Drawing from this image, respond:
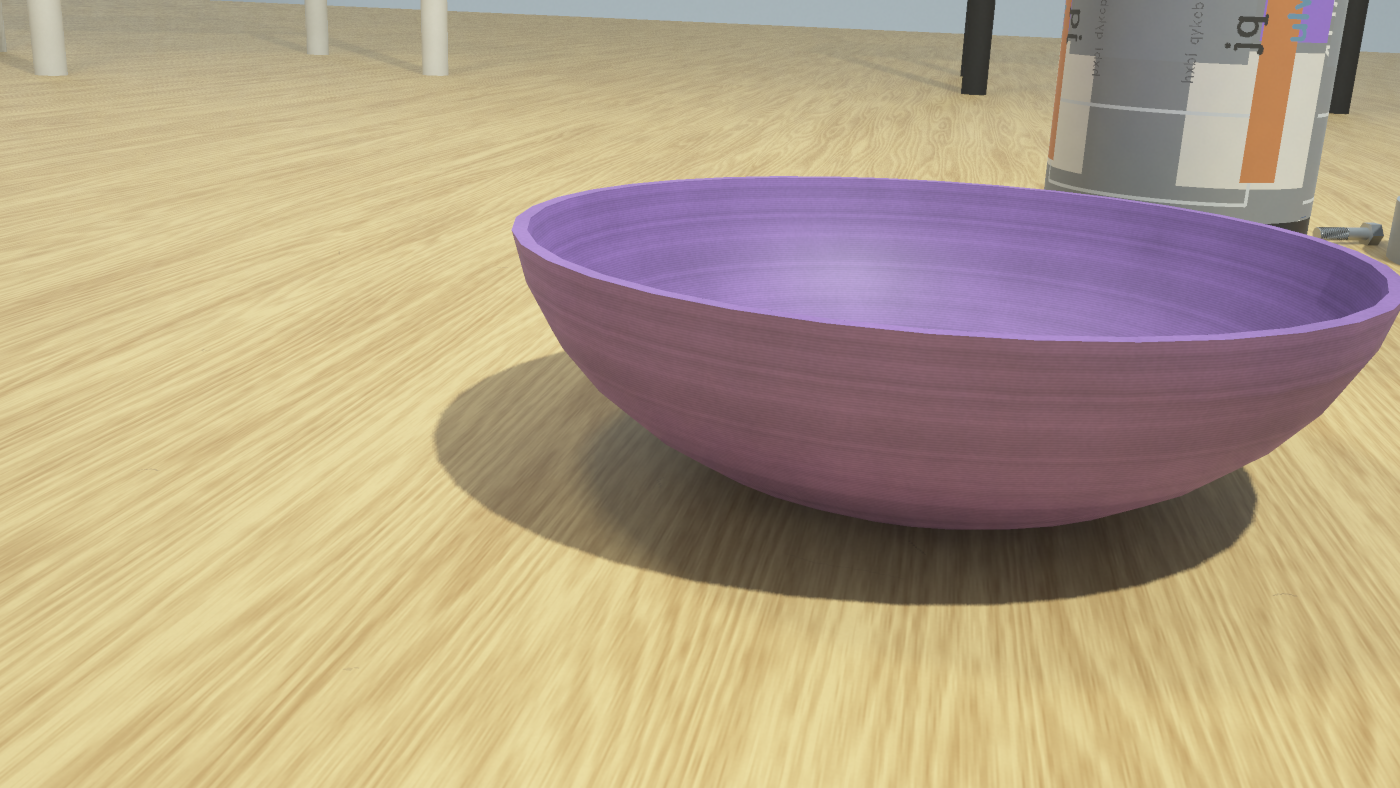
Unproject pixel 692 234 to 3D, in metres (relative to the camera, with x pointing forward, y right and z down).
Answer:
(0.330, -0.002, -0.040)

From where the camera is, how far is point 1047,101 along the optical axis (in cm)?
139.9

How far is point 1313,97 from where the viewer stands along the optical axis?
0.357 metres

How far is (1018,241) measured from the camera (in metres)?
0.340

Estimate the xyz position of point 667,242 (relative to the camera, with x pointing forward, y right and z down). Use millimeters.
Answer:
(324, -8, -37)

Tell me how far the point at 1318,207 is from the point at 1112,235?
0.429 meters

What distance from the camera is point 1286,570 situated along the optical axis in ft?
0.769

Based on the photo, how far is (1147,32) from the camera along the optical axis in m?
0.353

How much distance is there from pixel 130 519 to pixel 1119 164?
0.882 ft

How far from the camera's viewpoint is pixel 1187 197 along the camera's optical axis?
1.175ft

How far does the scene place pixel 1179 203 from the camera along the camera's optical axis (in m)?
0.359

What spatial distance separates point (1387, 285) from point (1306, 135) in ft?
0.462

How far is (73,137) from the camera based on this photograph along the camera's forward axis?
76.8 centimetres

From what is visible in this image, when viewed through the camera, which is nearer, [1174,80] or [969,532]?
[969,532]

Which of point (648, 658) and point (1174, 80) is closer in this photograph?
point (648, 658)

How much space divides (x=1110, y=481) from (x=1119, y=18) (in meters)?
0.195

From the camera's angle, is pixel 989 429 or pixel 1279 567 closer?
pixel 989 429
